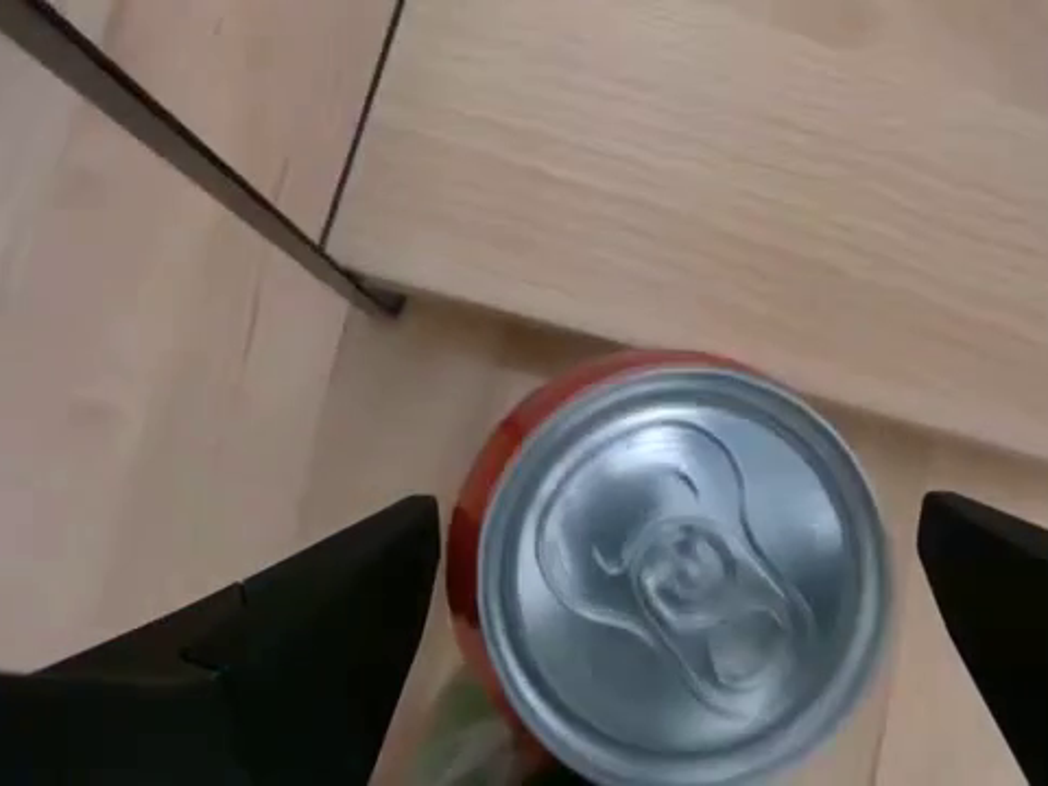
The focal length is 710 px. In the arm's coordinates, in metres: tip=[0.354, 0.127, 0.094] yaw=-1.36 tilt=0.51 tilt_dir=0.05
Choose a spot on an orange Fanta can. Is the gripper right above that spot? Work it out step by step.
Orange Fanta can: at (680, 570)
Going straight down, the gripper lands at: (690, 518)
Offset right in the image ≈ -0.003 m
Offset up in the image ≈ -0.006 m
Image right, in the arm's axes = (cos(yaw), sin(yaw)) = (cos(-1.36), sin(-1.36)) = (0.209, -0.978)
Image up, in the arm's axes = (-sin(yaw), cos(yaw)) = (0.978, 0.209)
Move = offset right × image right + offset up × image up = -0.003 × (0.209, -0.978) + (-0.006) × (0.978, 0.209) = (-0.006, 0.002) m
Target = tip + move = (0.354, 0.127) + (-0.006, 0.002) = (0.348, 0.129) m
Distance to move = √((-0.006)² + 0.002²) = 0.006 m
Lined up (within 0.02 m)? 0.006 < 0.02, so yes
